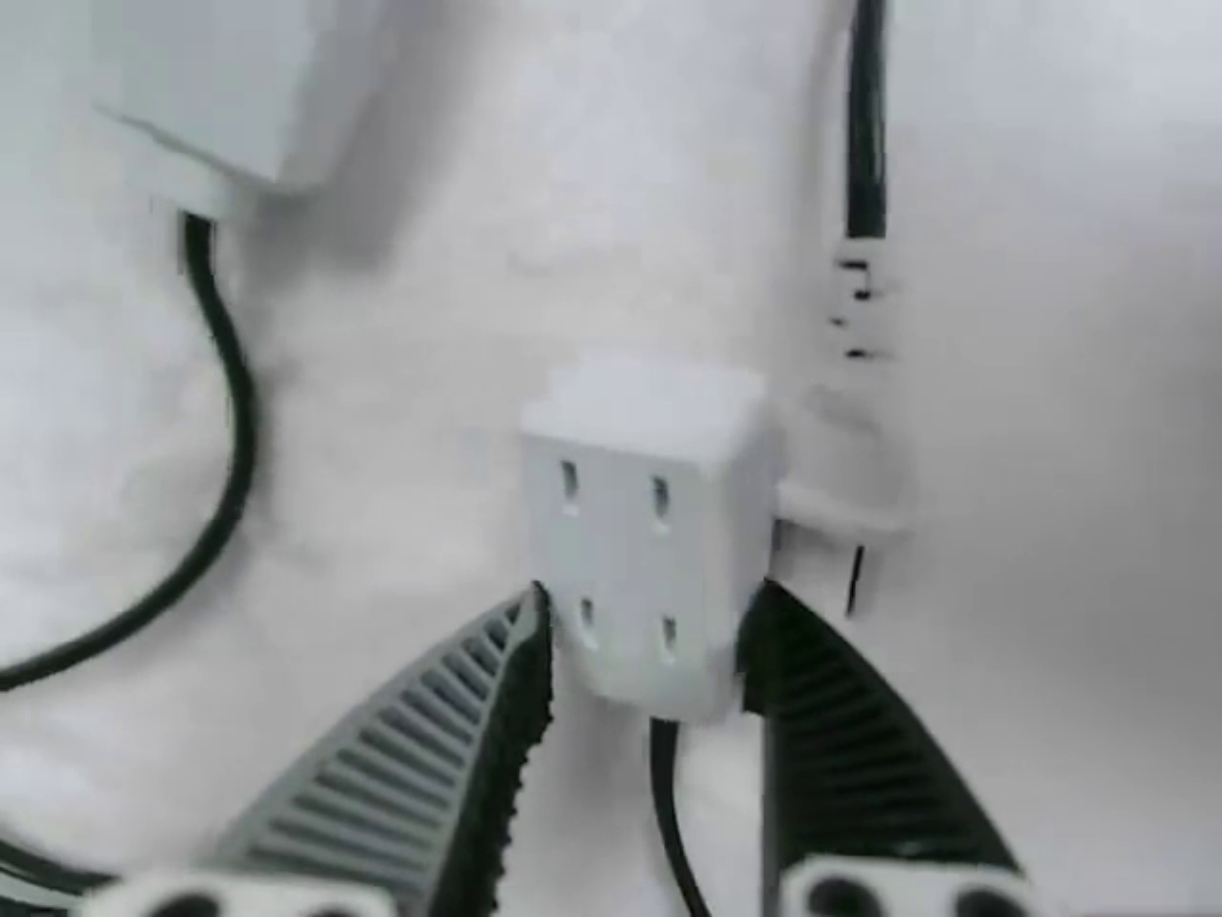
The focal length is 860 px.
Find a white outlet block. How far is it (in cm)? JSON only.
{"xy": [648, 507], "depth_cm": 11.1}
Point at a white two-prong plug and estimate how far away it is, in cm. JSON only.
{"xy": [835, 478], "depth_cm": 12.0}
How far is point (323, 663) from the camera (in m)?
0.150
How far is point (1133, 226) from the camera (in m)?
0.116
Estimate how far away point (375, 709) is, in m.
0.099
